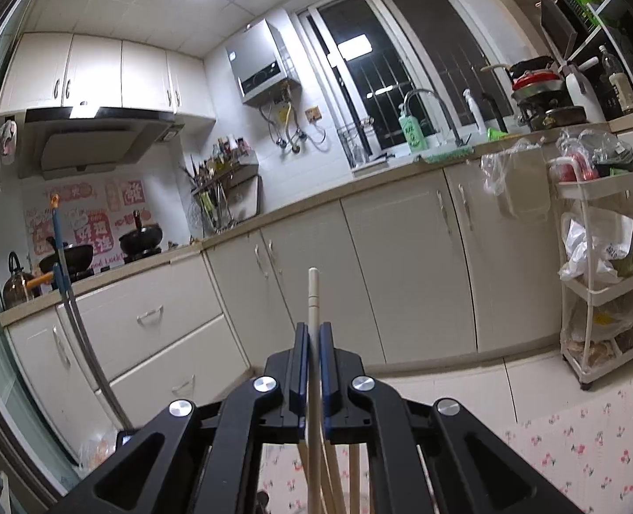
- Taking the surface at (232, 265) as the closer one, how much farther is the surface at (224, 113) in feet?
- That's about 1.4 feet.
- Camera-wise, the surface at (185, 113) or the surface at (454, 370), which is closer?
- That's the surface at (454, 370).
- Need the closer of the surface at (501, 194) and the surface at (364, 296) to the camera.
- The surface at (501, 194) is nearer the lens.
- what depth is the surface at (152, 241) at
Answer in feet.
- Depth: 4.1 feet.
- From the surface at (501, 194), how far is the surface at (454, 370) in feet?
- ~2.2 feet
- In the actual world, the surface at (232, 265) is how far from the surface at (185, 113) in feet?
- Straight line: 3.7 feet.
